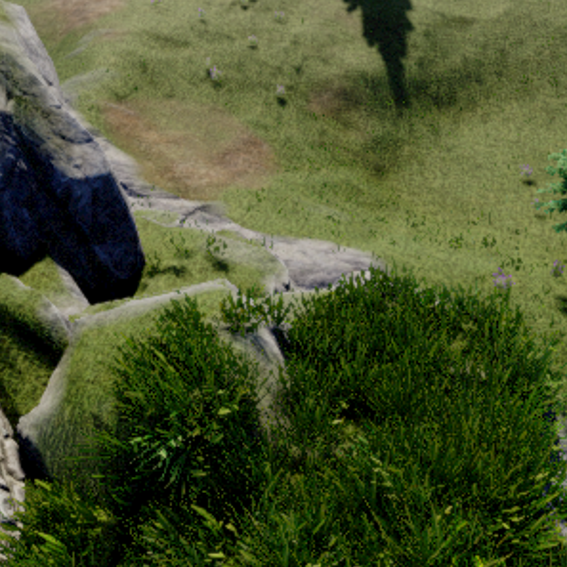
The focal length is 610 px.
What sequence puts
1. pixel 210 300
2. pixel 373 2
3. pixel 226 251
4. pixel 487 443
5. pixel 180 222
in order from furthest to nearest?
pixel 373 2 > pixel 180 222 > pixel 226 251 > pixel 210 300 > pixel 487 443

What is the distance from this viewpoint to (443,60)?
3291 centimetres

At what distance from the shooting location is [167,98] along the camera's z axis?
27.6m

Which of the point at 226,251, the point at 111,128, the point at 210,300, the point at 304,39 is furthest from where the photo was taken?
the point at 304,39

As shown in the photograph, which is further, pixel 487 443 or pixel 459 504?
pixel 487 443

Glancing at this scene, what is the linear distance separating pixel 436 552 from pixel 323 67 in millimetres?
29280

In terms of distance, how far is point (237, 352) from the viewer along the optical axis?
320 inches

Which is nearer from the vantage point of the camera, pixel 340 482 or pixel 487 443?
pixel 340 482

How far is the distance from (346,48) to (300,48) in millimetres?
2504

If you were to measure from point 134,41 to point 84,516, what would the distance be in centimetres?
2742

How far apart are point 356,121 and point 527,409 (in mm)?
24218

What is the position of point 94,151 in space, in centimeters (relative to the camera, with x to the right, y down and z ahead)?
(-430, -300, 1322)

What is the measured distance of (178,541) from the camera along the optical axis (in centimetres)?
675

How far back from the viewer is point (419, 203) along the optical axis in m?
27.8

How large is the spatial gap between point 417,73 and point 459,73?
85.1 inches

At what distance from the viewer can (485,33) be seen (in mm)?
33644

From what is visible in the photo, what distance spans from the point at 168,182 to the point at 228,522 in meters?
18.1

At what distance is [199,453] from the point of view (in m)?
7.16

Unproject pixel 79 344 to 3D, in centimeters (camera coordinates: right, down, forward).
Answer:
(-334, 96, 992)

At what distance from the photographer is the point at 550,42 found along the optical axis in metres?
32.4

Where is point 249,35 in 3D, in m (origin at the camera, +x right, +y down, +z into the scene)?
(-1.85, -14.12, 32.95)

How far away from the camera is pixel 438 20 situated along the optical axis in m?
34.3
